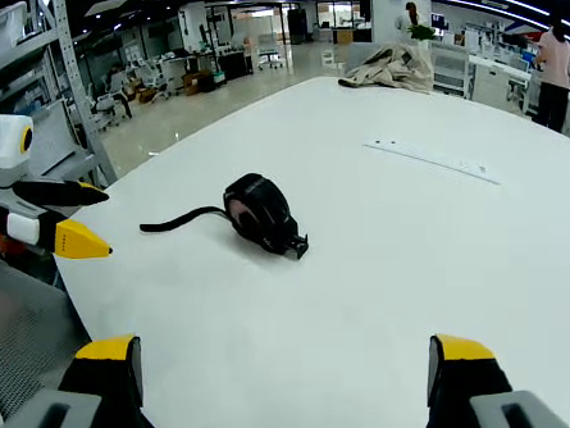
Operator: What's the z-distance of the tape measure near (x=263, y=213) from the camera? Answer in cm. Leave out the unit.
Robot: 30.6
Operator: Depth reading at the spot at pixel (x=308, y=181)? Answer in cm. Leave out the unit.
Robot: 45.6
Operator: How far away from the viewer does the spot at pixel (x=324, y=71) sit? Answer in cm. Leave out the unit.
Robot: 438.9
Operator: how far apart the spot at pixel (x=137, y=113) and the tape measure near (x=263, y=213)
Answer in cm. Leave out the unit.
Robot: 476.7
Operator: The spot at pixel (x=296, y=40) and the spot at pixel (x=245, y=279): which is further from the camera?
Robot: spot at pixel (x=296, y=40)
Operator: Based on this photo, what's the distance between the spot at pixel (x=364, y=281) and the spot at pixel (x=296, y=40)? Answer in cm. Leave out the unit.
Robot: 647.6
Operator: Give me the depth of the spot at pixel (x=288, y=128). Answer in cm. Leave out the unit.
Robot: 64.2
